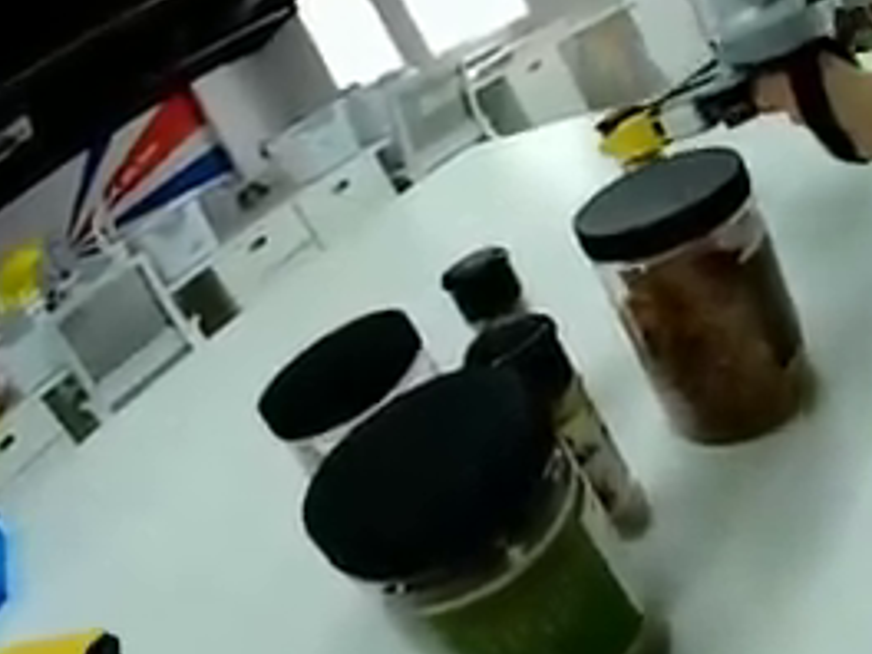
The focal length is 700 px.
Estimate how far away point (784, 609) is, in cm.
23.0
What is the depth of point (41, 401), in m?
1.973
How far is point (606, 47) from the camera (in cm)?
383.9
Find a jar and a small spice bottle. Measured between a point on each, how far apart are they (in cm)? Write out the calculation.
Jar: pixel (678, 246), depth: about 28.2 cm
Small spice bottle: pixel (526, 345), depth: about 27.1 cm
Gap across the image: about 7.5 cm
Depth gap = 28.2 - 27.1 = 1.1 cm
Total distance = sqrt(gap across the image^2 + depth gap^2) = sqrt(7.5^2 + 1.1^2) = 7.6 cm
